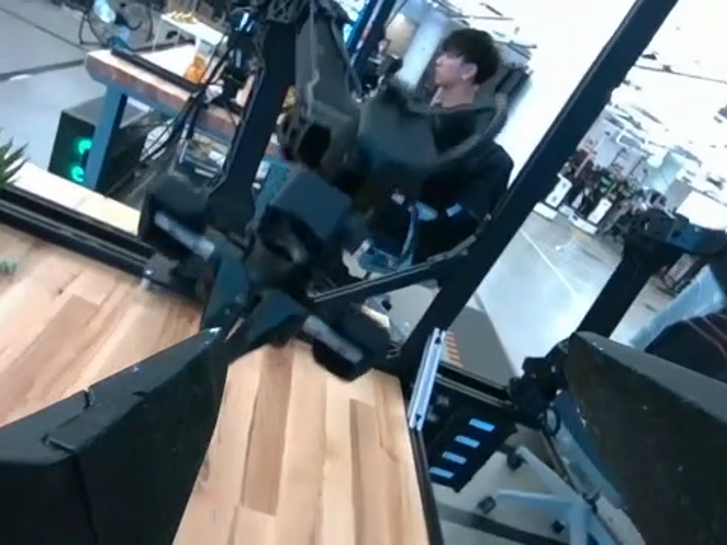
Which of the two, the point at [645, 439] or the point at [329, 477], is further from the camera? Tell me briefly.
the point at [329, 477]
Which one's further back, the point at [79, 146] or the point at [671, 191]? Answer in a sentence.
The point at [671, 191], it's more distant.
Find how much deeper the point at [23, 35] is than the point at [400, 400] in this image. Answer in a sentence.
It's 118.0 inches farther away.
